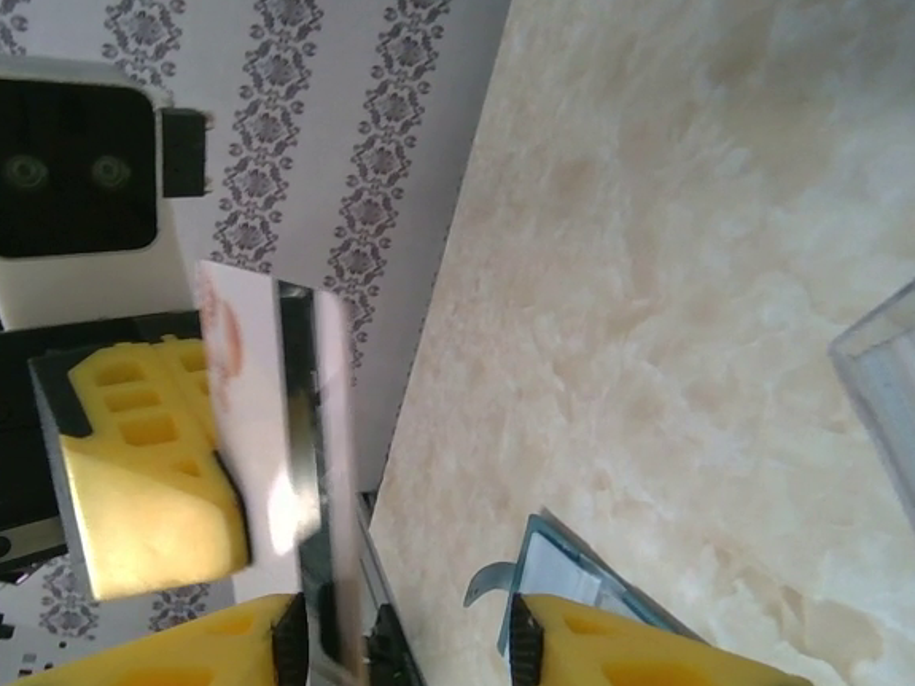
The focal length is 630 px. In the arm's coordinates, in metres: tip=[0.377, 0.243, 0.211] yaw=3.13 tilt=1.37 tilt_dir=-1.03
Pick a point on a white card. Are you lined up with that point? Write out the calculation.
White card: pixel (255, 413)
Going straight down, the gripper lands at: (410, 623)
Gap right in the picture ≈ 0.004 m
Gap up in the picture ≈ 0.029 m
Picture right, in the arm's axes = (cos(yaw), sin(yaw)) = (cos(3.13), sin(3.13)) = (-1.000, 0.012)
Picture up, in the arm's axes = (-sin(yaw), cos(yaw)) = (-0.012, -1.000)
Move = gap right · picture right + gap up · picture up = 0.004 · (-1.000, 0.012) + 0.029 · (-0.012, -1.000) = (-0.004, -0.029) m
Target = tip + move = (0.377, 0.243) + (-0.004, -0.029) = (0.373, 0.214) m
Distance to move = √((-0.004)² + (-0.029)²) = 0.029 m
Lined up (within 0.02 m)? 0.029 ≥ 0.02, so no
